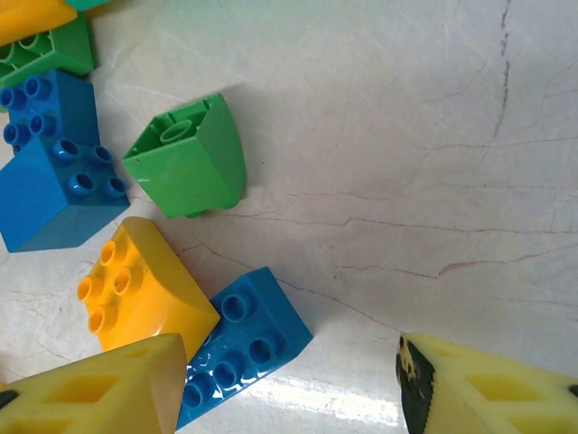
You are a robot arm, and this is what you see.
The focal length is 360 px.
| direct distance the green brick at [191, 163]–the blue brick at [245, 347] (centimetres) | 6 |
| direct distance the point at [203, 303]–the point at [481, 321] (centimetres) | 9 |
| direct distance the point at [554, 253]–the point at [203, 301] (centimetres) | 11 |
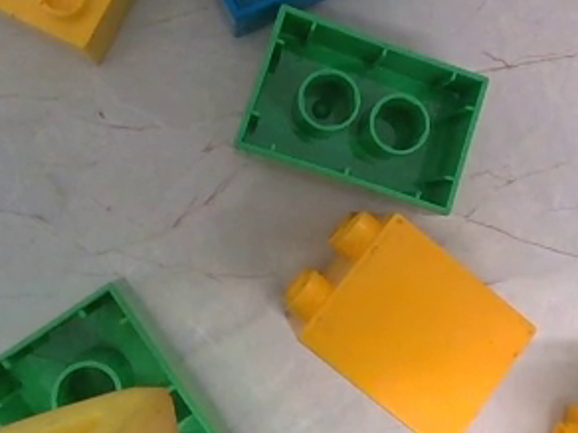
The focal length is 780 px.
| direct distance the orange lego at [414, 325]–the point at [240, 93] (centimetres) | 7 |
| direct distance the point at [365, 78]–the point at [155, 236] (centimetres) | 6 |
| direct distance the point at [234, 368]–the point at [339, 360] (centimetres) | 4 |
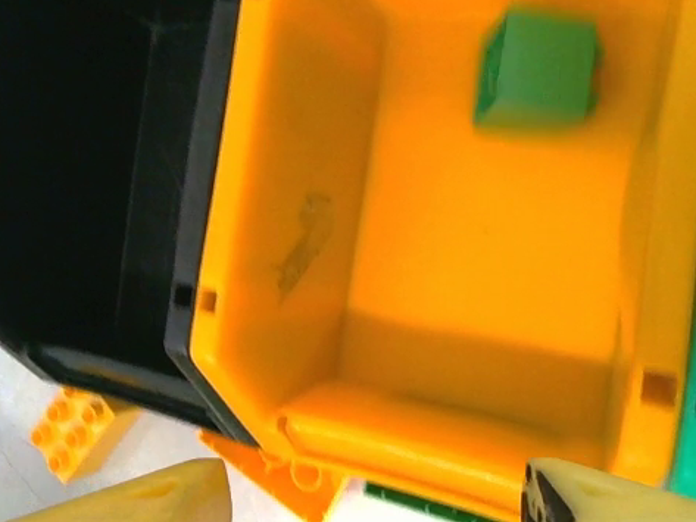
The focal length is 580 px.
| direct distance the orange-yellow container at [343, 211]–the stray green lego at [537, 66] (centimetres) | 8 |
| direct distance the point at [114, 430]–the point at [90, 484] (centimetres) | 4 |
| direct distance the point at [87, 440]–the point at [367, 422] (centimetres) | 15 |
